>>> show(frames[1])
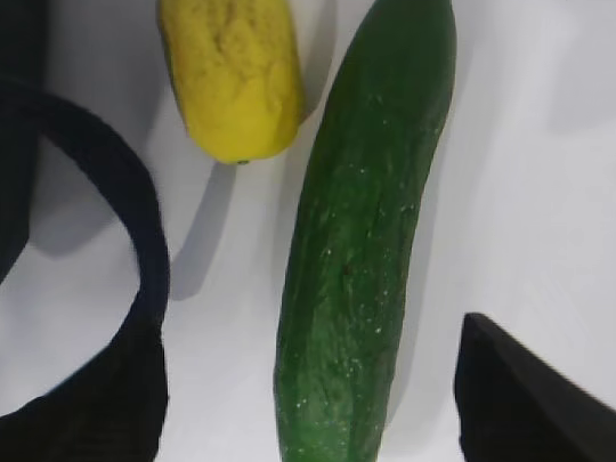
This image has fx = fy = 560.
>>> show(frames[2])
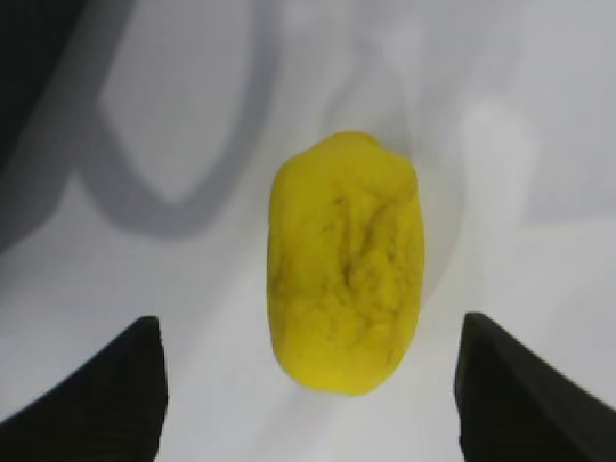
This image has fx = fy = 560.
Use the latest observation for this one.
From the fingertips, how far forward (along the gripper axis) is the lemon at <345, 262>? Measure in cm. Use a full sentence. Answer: Ignoring sideways offset, the lemon at <345, 262> is ahead of the fingertips along the approach axis by 2.1 cm.
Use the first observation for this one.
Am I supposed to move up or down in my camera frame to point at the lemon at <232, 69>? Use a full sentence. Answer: The gripper, to aim squarely at the lemon at <232, 69>, must move in the image up.
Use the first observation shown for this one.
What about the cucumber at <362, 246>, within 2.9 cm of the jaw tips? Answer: No.
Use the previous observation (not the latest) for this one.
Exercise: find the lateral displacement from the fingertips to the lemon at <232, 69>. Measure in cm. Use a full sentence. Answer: The sideways correction needed to align the end effector with the lemon at <232, 69> is 2.2 cm to the left.
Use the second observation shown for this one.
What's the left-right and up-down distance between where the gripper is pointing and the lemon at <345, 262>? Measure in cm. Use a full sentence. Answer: Aiming the tool tip at the lemon at <345, 262> without moving forward requires 1.0 cm to the right and 1.1 cm up.
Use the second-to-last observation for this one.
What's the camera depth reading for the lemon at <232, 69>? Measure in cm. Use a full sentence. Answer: In camera coordinates, the lemon at <232, 69> has a depth of 18.1 cm.
